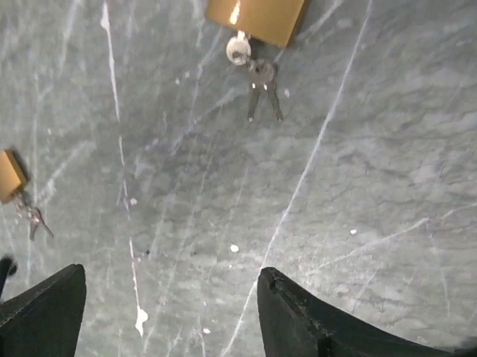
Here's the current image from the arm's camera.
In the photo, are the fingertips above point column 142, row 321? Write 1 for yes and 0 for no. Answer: 1
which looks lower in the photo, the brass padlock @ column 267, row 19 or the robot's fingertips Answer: the robot's fingertips
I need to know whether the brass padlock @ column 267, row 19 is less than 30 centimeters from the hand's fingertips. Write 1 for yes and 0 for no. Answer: 1
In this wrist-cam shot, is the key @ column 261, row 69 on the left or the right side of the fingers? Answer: right
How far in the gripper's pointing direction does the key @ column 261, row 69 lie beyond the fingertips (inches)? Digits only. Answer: 7.4
